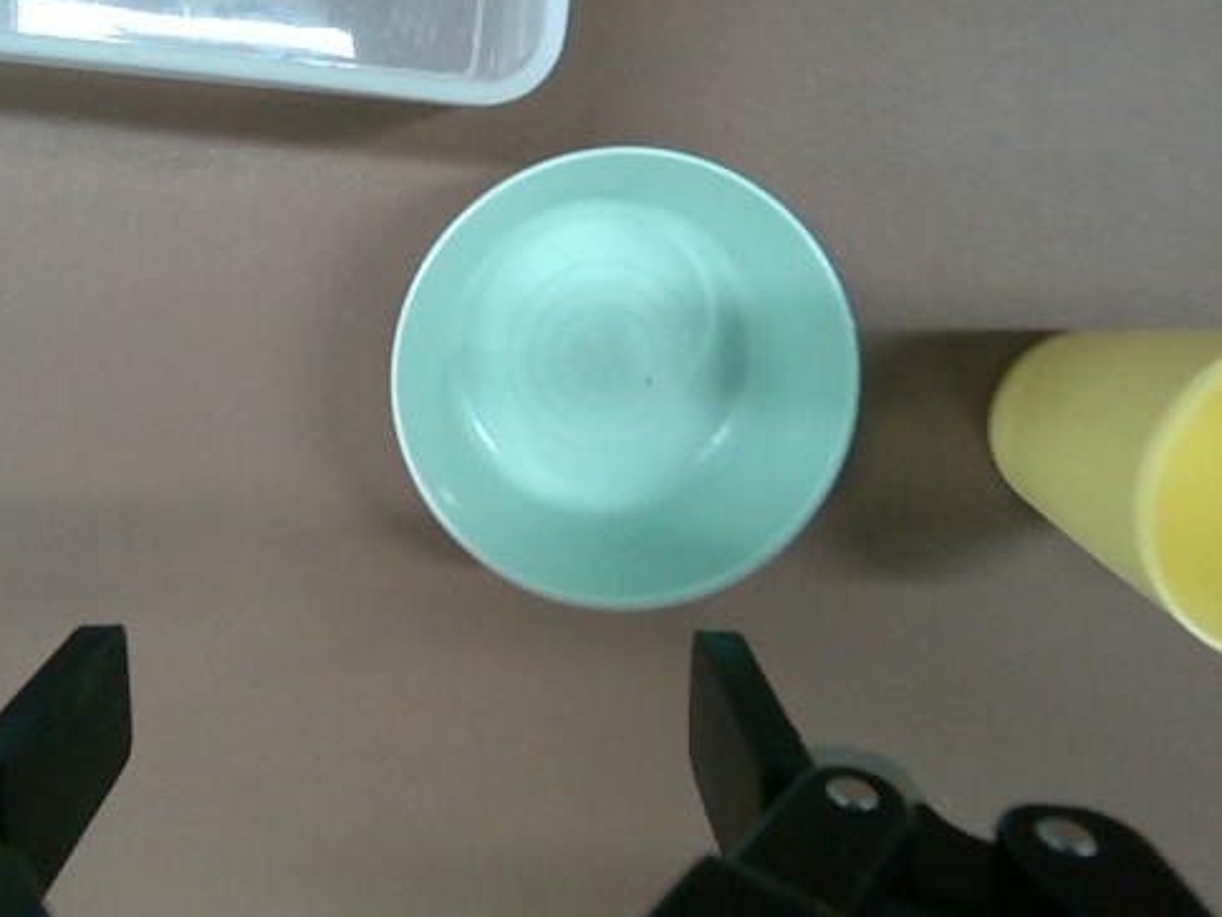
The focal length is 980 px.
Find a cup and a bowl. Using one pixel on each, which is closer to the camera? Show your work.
Cup: at (1144, 476), depth ≈ 22.2 cm
Bowl: at (627, 372), depth ≈ 29.6 cm
Comparison: 22.2 < 29.6
Closer: cup
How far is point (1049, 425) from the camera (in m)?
0.27
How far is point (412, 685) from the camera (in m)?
0.31
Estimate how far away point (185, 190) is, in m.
0.29
